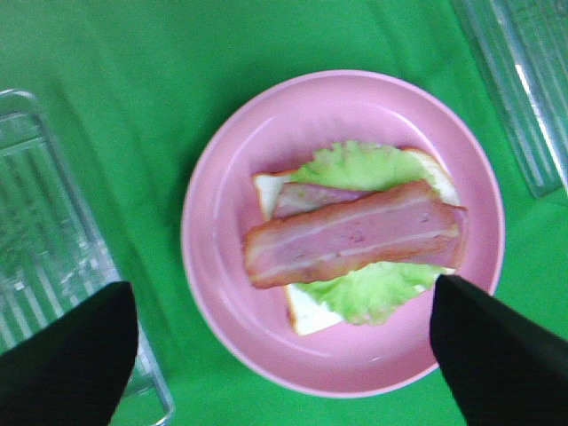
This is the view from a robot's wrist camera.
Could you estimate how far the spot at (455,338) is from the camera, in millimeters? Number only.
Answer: 107
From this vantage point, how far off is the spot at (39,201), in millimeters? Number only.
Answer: 270
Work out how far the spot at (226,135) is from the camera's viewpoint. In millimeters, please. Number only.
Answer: 262
